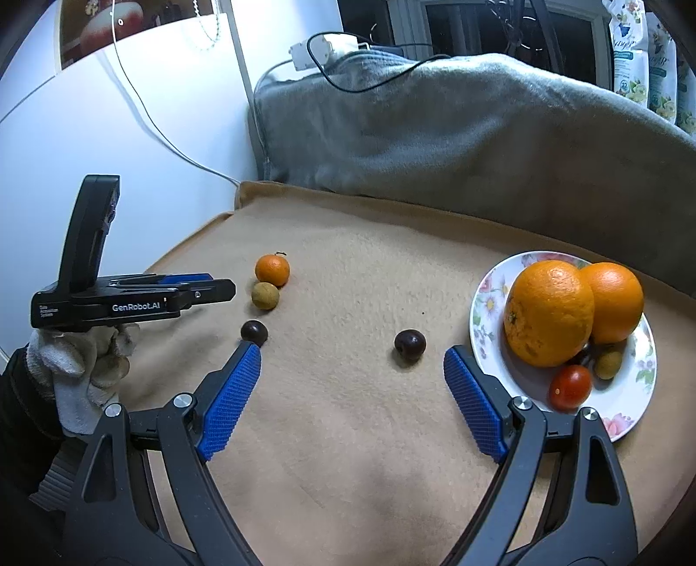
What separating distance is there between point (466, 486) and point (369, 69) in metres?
0.386

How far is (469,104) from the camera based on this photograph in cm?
20.5

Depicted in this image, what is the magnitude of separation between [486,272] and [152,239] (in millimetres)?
461

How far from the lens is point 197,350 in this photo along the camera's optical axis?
22.6 cm

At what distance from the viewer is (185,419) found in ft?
0.204

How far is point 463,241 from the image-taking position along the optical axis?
0.276m

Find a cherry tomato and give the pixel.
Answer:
[570, 387]

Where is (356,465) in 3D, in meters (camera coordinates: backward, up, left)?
(-0.137, -0.118, -0.005)

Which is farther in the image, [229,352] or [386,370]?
[229,352]

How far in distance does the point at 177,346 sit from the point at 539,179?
0.401 m

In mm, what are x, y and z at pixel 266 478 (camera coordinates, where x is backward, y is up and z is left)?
(-133, -133, 55)

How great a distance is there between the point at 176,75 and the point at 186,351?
0.402 m

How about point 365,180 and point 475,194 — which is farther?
point 365,180

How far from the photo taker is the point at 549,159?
0.598ft

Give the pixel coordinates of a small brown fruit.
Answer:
[608, 365]

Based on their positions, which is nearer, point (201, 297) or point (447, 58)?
point (201, 297)

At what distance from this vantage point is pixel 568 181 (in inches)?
7.15

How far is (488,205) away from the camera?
0.251 metres

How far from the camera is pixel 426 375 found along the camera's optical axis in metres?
0.179

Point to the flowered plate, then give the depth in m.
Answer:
(487, 296), 0.188 m
